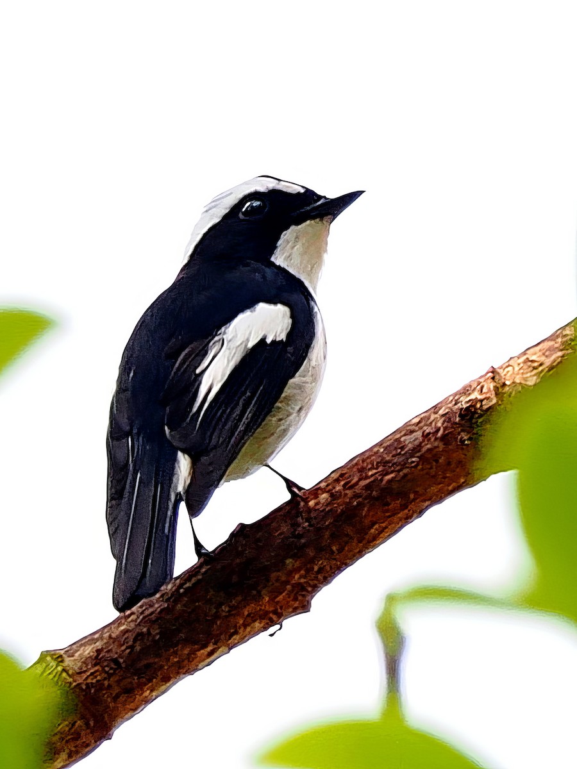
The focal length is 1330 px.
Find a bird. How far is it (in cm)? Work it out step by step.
Location: (217, 369)
Edge pixels: (115, 606), (297, 184)
Size in pixels = sqrt((297 - 115)**2 + (606 - 184)**2) = 460 px
Actual size ~ 10.2 cm
Depth = focal length * actual size / size in pixels = 1330 * 10.2 / 460 = 29.5 cm
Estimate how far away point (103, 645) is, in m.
0.253
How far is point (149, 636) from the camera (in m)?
0.253
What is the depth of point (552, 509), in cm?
14.1
